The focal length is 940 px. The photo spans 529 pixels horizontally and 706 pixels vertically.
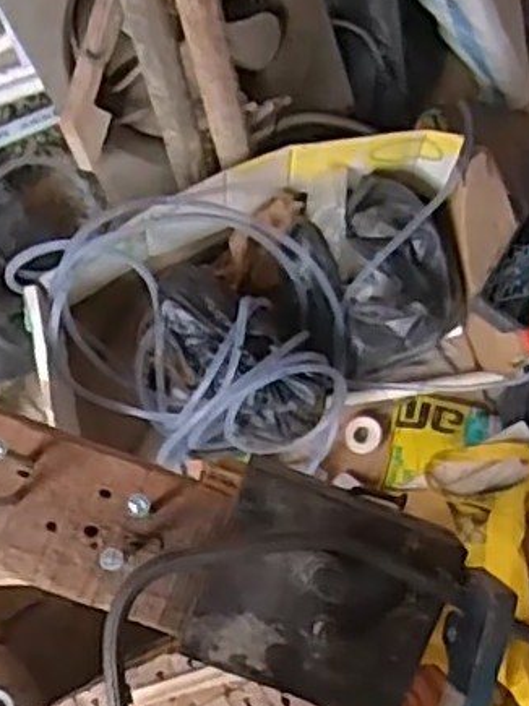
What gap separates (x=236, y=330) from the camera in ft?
3.61

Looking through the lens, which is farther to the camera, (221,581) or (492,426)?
(492,426)

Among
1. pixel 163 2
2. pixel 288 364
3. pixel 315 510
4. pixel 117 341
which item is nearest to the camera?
pixel 315 510

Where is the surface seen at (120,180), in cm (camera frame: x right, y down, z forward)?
(-18.7, -22.2, 130.1)

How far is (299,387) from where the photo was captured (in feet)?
3.60

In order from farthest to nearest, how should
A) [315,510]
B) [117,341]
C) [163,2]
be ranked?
[117,341], [163,2], [315,510]

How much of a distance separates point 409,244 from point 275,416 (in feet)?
0.93

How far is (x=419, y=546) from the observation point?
35.7 centimetres

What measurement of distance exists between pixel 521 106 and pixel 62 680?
3.222ft

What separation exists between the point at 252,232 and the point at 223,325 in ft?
0.49

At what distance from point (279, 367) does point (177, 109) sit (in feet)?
0.98

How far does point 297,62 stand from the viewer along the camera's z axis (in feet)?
4.20

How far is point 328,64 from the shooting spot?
1.28 m

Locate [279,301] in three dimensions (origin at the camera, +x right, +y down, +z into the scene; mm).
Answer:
(21, -64, 1226)

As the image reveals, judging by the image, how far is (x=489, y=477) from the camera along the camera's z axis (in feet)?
4.07

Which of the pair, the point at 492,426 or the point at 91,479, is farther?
the point at 492,426

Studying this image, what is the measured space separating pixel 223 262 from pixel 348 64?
1.011 feet

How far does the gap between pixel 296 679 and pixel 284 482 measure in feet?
0.25

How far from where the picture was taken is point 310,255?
3.845 ft

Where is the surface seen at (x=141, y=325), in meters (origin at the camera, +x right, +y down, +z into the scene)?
(-0.159, -0.033, 1.267)

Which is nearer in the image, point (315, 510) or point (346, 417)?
point (315, 510)

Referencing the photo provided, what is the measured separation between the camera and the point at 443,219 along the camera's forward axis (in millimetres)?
1206

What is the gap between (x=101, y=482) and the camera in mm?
363
